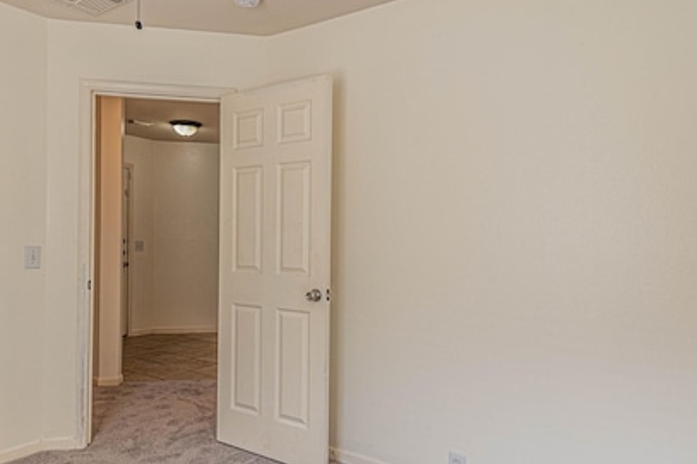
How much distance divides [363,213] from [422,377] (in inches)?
34.9

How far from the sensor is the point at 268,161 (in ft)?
9.48

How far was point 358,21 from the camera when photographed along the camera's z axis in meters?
2.88

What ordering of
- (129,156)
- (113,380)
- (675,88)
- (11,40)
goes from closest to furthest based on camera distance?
(675,88) < (11,40) < (113,380) < (129,156)

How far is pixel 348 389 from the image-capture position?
2.81 m

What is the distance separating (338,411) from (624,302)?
4.90ft

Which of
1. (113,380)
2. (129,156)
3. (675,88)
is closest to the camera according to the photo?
(675,88)

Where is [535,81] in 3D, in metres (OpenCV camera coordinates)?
(0.78, -0.63, 2.38)

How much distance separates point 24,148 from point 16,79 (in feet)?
1.17

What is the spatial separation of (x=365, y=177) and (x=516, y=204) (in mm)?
783

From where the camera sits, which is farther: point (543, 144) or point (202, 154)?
point (202, 154)

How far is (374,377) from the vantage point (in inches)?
107

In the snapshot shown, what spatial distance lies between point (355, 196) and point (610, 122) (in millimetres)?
1191

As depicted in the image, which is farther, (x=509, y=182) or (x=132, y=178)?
(x=132, y=178)

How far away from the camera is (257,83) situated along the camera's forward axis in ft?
10.5

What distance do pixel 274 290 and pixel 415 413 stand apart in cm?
97

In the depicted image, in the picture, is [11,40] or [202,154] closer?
[11,40]

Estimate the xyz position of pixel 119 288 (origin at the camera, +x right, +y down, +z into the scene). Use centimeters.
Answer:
(-190, 47, 415)

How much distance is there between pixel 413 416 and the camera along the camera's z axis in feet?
8.48

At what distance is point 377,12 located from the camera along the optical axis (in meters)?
2.82

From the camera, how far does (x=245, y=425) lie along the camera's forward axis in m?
2.88

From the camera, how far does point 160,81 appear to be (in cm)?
300

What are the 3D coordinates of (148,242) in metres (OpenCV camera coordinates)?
(-2.63, 0.14, 6.64)
